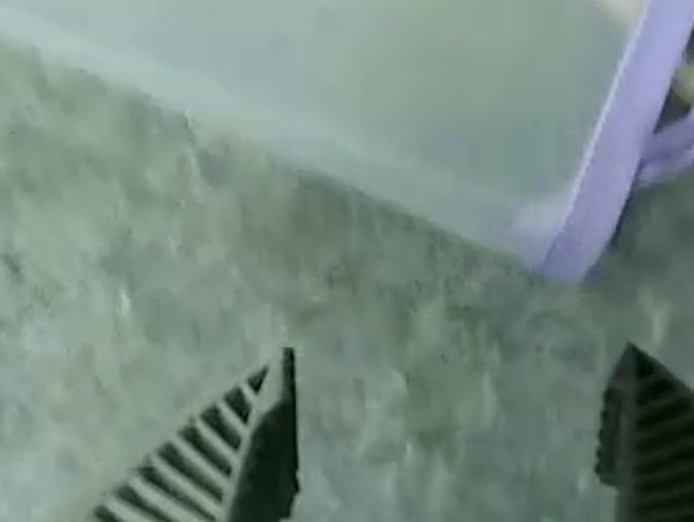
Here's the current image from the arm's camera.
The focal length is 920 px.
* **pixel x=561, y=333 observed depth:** 20 cm.
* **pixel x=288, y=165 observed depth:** 20 cm.
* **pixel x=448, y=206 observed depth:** 20 cm.
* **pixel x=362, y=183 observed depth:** 20 cm.
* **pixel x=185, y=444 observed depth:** 11 cm.
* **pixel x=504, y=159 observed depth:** 20 cm.
